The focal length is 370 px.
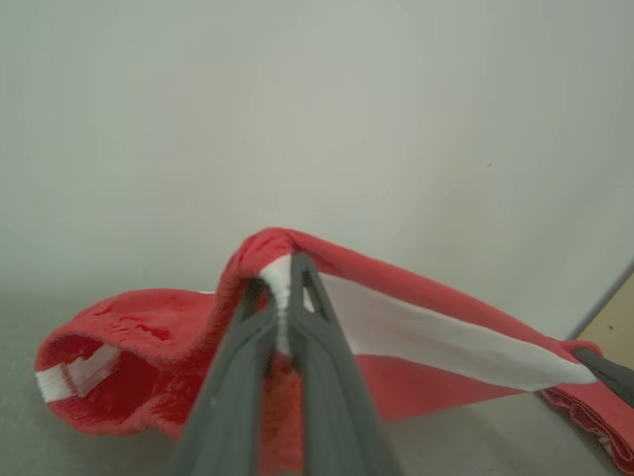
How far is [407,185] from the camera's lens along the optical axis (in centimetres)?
50.7

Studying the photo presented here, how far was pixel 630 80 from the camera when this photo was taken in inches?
22.85

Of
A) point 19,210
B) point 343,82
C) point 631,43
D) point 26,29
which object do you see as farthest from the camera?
point 631,43

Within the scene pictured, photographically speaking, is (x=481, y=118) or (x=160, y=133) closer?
(x=160, y=133)

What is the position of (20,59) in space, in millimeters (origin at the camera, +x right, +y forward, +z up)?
(-269, 303, 164)

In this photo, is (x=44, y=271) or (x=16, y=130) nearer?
(x=16, y=130)

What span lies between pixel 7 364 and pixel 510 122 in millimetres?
621

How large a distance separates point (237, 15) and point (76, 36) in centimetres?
15.9

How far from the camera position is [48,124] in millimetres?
335

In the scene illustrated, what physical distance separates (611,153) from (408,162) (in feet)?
1.270

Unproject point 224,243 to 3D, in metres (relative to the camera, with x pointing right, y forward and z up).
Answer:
(-0.127, 0.495, -0.008)

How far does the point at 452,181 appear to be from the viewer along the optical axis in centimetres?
53.3

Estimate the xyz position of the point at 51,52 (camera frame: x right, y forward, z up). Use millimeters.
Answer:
(-244, 313, 173)

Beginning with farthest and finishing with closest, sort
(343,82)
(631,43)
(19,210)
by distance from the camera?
(631,43) → (343,82) → (19,210)

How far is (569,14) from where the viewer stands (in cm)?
51.8

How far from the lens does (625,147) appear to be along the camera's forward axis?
63.7 centimetres

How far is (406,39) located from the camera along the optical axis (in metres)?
0.449

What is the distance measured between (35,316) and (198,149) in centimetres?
24.5

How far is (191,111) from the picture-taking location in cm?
40.0

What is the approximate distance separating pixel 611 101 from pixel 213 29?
595 millimetres

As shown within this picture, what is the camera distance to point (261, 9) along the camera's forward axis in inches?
15.30

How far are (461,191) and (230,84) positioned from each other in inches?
13.69

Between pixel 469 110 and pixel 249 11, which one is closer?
pixel 249 11
